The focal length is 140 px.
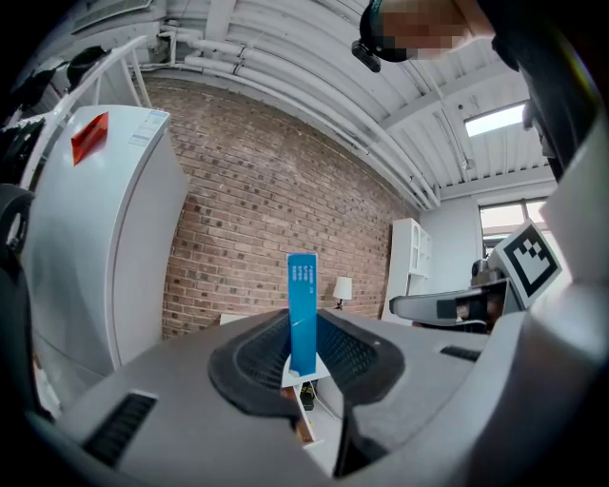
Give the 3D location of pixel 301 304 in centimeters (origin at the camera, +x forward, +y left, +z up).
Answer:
(10.2, 0.2, -4.8)

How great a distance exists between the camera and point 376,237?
1671 millimetres

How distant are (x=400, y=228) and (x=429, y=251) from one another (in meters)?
1.006

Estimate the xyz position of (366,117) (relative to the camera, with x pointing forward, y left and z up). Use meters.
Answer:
(1.035, -0.598, 1.166)

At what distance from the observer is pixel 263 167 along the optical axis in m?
1.027

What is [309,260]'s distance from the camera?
10.6cm

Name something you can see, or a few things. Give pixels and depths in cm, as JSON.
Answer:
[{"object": "box", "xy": [302, 312], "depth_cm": 10.1}]

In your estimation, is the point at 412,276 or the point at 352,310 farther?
the point at 412,276

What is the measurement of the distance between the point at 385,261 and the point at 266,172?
69.33 inches

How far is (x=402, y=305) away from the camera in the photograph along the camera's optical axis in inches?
5.41

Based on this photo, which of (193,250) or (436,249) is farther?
(436,249)

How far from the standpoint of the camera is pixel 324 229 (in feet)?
4.189

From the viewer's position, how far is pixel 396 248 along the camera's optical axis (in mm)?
1655

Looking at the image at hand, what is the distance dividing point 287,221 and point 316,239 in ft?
0.980

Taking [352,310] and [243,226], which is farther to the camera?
[352,310]

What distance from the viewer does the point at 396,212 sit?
1996 millimetres

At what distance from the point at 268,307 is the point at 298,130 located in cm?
161.1

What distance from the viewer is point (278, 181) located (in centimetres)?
108.6
